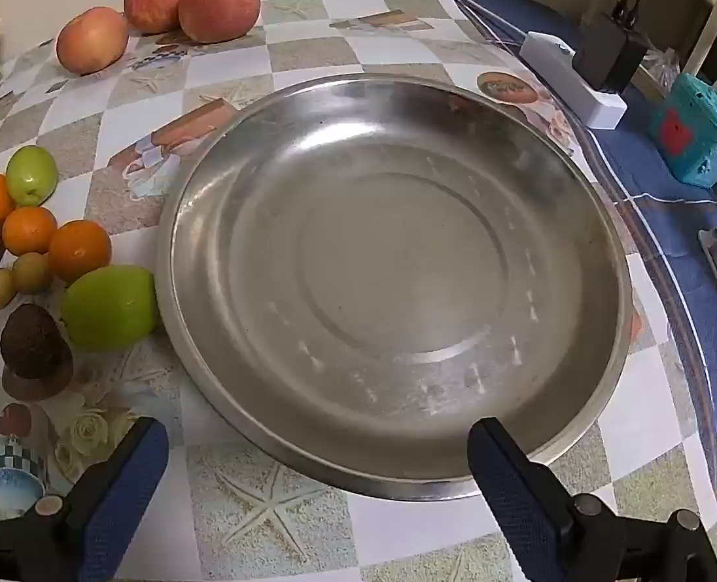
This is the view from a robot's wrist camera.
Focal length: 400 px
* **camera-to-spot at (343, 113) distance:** 9 in
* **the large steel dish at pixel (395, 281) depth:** 8 in
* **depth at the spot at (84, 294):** 6 in
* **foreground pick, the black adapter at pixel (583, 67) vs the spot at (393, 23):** The black adapter at pixel (583, 67)
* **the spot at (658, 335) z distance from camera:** 8 in
